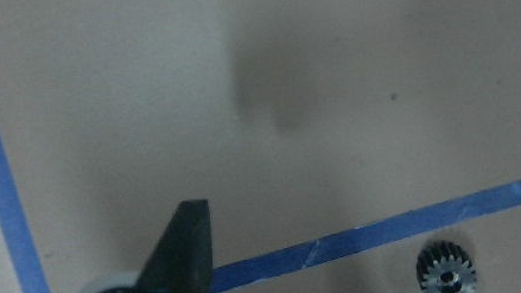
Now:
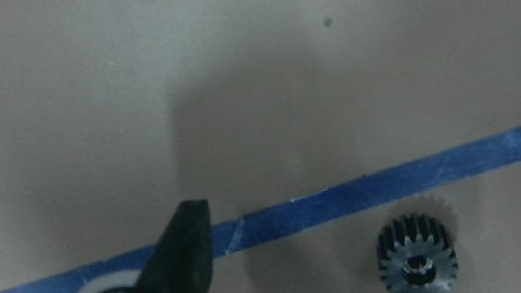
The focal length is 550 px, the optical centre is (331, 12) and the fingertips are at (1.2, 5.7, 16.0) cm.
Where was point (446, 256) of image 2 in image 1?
[469, 272]
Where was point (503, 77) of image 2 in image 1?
[510, 140]
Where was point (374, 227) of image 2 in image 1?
[415, 251]
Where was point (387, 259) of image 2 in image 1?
[427, 273]
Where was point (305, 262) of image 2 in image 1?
[363, 277]
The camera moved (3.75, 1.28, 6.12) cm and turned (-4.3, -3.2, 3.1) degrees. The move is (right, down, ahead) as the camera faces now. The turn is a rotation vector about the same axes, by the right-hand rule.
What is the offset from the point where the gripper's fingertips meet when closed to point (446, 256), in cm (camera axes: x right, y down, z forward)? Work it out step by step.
Match in image 1: (469, 272)
Lens distortion: small
With the camera's turn undone = (469, 272) rotated by (4.3, 3.2, -3.1) degrees = (510, 218)
Shift in x = 510 - 446 = 64 px
Pixels from centre = 510 - 331 = 179 px
Depth = (focal length * move right - pixels from centre * move ahead) / shift = (550 * 3.75 - 179 * 6.12) / 64 = (2062.5 - 1095.48) / 64 = 967.02 / 64 = 15.1 cm
Right of the camera = (x - centre x) * depth / focal length = (446 - 331) * 15.1 / 550 = 3.2 cm
Down from the camera = (y - centre y) * depth / focal length = (256 - 12) * 15.1 / 550 = 6.7 cm
From the fingertips = (right, down, depth) - fingertips = (3.2, 6.7, 15.1) - (1.2, 5.7, 16.0) = (2.0, 1.0, -0.9) cm
Between the fingers? yes
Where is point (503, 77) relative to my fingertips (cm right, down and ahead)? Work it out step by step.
Match in image 1: (510, 140)
Lens distortion: small
With the camera's turn undone = (510, 140) rotated by (4.3, 3.2, -3.1) degrees = (548, 89)
Shift in x = 548 - 503 = 45 px
Pixels from centre = 548 - 331 = 217 px
Depth = (focal length * move right - pixels from centre * move ahead) / shift = (550 * 3.75 - 217 * 6.12) / 45 = (2062.5 - 1328.04) / 45 = 734.46 / 45 = 16.3 cm
Right of the camera = (x - centre x) * depth / focal length = (503 - 331) * 16.3 / 550 = 5.1 cm
Down from the camera = (y - centre y) * depth / focal length = (77 - 12) * 16.3 / 550 = 1.9 cm
From the fingertips = (right, down, depth) - fingertips = (5.1, 1.9, 16.3) - (1.2, 5.7, 16.0) = (3.9, -3.8, 0.3) cm
Between the fingers? no
